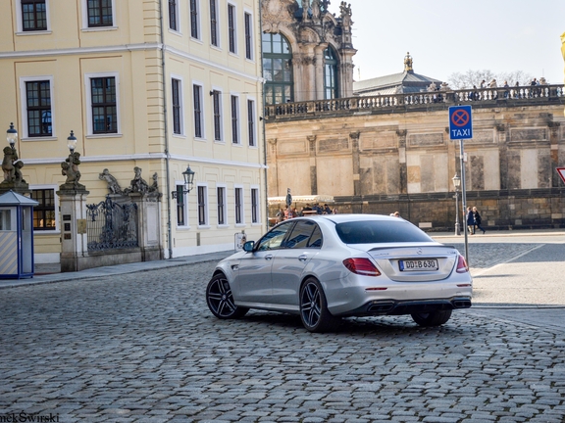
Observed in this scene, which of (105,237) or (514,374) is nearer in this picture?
(514,374)

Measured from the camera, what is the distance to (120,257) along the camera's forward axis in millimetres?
33733

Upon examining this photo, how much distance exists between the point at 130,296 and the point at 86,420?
1274 centimetres

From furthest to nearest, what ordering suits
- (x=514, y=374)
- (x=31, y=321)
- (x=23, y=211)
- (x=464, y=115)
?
(x=23, y=211), (x=464, y=115), (x=31, y=321), (x=514, y=374)

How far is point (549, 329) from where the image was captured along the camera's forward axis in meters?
12.1

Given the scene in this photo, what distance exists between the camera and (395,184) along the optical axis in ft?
202

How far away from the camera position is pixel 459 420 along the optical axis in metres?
6.95

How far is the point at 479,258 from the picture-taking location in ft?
102

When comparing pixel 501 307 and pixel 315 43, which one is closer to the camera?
pixel 501 307

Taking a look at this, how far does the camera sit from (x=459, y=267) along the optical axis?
39.8 ft

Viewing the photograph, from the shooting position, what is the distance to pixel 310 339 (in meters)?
11.8

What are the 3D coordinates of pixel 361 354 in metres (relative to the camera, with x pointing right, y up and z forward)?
(0.83, -1.52, 10.35)

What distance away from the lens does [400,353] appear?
33.9ft

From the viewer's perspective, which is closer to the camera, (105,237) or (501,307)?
(501,307)

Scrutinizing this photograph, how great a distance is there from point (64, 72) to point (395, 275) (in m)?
28.6

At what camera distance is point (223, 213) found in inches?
1700

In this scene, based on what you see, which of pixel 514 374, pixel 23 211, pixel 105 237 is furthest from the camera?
pixel 105 237

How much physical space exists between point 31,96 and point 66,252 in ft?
33.6

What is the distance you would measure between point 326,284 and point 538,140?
51241mm

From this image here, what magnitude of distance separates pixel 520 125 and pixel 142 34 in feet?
100

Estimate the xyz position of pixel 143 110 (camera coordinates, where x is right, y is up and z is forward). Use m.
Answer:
(-5.27, 3.86, 37.29)

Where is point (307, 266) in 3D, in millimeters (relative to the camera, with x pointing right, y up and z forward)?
(317, -701, 12404)

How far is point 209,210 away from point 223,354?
31.0 m
